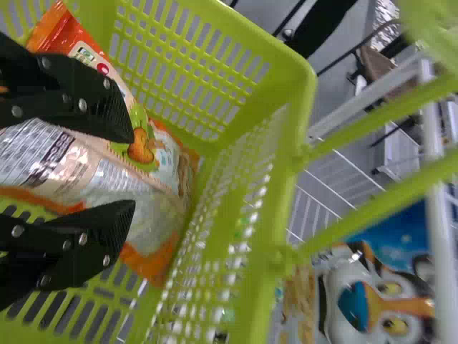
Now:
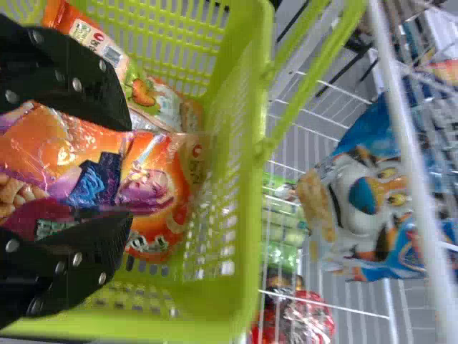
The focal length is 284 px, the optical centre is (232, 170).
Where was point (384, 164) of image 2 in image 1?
[389, 276]
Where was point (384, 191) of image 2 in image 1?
[382, 309]
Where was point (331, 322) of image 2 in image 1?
out of view
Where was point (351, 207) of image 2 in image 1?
[338, 313]
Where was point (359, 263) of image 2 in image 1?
out of view
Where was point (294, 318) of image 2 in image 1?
out of view
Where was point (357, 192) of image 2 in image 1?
[350, 298]
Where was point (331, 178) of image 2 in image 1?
[325, 268]
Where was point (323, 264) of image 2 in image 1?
out of view
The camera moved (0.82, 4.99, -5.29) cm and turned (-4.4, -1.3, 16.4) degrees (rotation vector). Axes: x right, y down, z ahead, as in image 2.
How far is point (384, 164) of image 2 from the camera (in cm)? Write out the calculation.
In image 1: (389, 276)
Lens distortion: small
Corrected for the turn = (389, 276) rotated by (4.4, 1.3, -16.4) degrees = (415, 205)
Shift in y = 205 - 164 = 41 px
Pixels from centre = 205 - 170 = 35 px
Depth = (focal length × move down - pixels from centre × move ahead) / shift = (284 × 4.99 - 35 × (-5.29)) / 41 = (1417.16 - (-185.15)) / 41 = 1602.31 / 41 = 39.1 cm
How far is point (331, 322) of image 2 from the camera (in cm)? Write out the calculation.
In image 1: out of view, so can't triangulate
Depth by eye ≈ 48.1 cm
